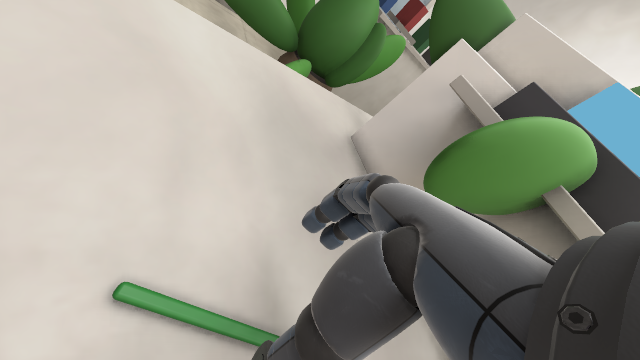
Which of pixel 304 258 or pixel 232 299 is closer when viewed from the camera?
pixel 232 299

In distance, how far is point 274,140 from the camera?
1.219ft

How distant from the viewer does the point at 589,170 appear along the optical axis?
25.6 cm

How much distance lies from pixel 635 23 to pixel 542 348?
169.44 inches

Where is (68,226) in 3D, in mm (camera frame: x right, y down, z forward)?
(-173, 32, 164)

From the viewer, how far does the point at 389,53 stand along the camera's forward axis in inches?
74.81

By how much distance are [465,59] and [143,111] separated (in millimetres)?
488

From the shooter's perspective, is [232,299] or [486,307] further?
[232,299]

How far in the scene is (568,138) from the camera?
7.42 inches

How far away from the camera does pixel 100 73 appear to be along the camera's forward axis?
9.48 inches

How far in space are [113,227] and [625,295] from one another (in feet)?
0.81

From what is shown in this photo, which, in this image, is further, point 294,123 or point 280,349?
point 294,123

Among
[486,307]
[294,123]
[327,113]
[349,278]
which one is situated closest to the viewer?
[486,307]

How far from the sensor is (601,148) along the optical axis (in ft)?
0.93

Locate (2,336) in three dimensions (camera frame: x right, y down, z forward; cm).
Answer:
(-16.6, 8.2, 12.5)

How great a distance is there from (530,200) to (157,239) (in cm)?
38.2

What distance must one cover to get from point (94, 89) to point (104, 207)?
4.98 inches

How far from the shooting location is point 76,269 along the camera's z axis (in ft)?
0.51

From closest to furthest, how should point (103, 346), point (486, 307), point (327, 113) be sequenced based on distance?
point (486, 307), point (103, 346), point (327, 113)

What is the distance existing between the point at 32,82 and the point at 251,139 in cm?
20.0

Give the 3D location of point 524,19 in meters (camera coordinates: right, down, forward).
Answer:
(0.325, -0.255, 0.380)

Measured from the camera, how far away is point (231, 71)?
15.62 inches

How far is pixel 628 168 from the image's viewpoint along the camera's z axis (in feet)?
0.87
